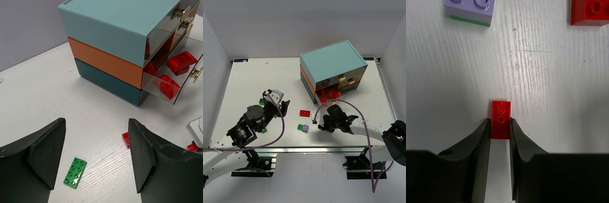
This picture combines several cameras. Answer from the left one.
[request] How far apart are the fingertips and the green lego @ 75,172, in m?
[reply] 0.289
